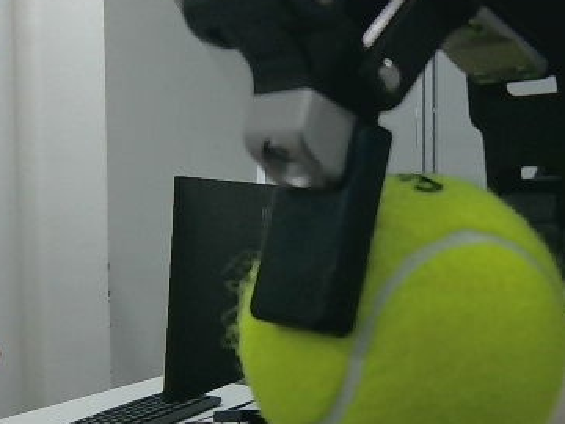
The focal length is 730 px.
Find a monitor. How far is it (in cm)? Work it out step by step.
Position in the image: (220, 214)
Endpoints: (206, 391), (224, 181)
Span in pixels = sqrt((224 - 206)^2 + (391 - 181)^2) = 211 px
True span ≈ 31.7 cm
Distance = focal length * true span / span in pixels = 730 * 31.7 / 211 = 109.7 cm
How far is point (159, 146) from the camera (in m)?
2.525
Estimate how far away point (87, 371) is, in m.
2.416
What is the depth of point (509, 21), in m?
0.163
